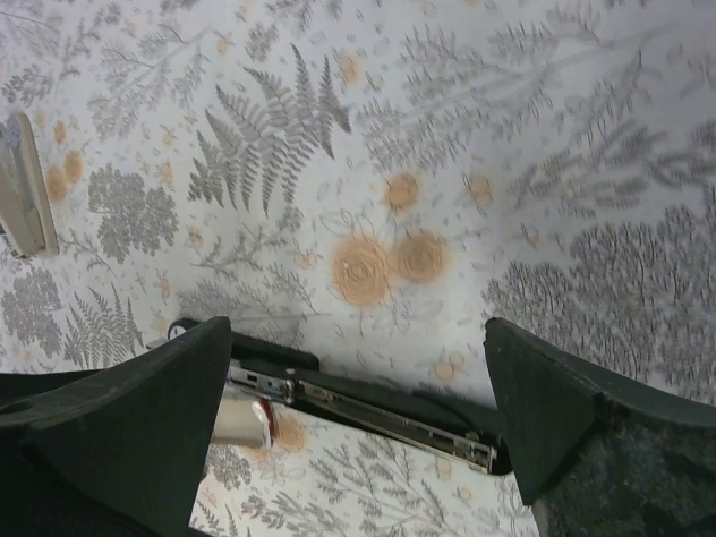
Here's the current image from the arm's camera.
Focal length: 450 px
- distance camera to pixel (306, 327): 30.6 cm.
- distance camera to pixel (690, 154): 18.5 cm.
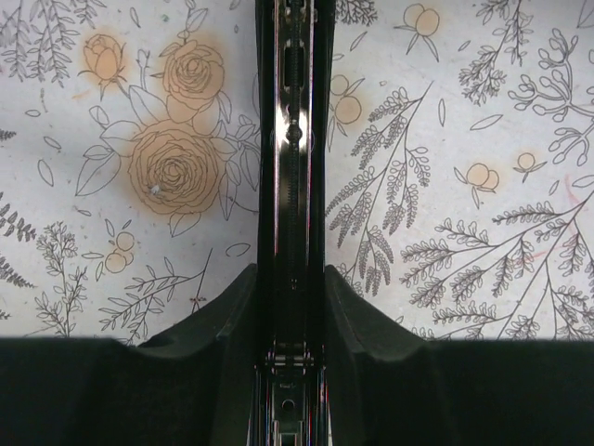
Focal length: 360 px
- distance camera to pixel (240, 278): 12.6 cm.
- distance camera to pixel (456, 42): 14.6 cm.
